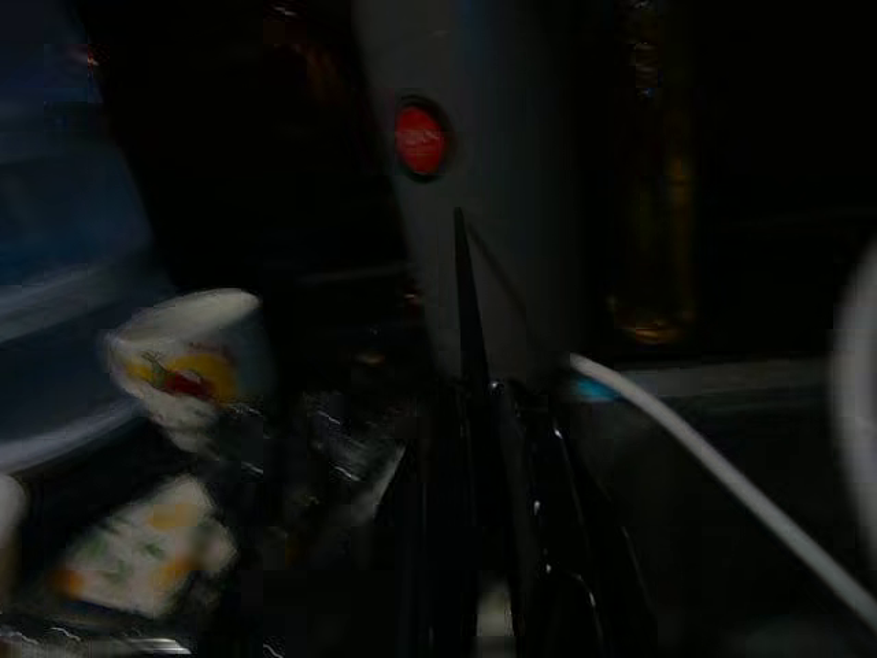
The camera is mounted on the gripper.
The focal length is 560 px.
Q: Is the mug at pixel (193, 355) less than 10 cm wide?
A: yes
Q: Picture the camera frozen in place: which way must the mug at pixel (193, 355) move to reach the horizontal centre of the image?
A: right
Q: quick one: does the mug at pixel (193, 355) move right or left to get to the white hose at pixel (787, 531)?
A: right
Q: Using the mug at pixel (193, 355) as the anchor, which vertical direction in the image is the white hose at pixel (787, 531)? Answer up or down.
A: down
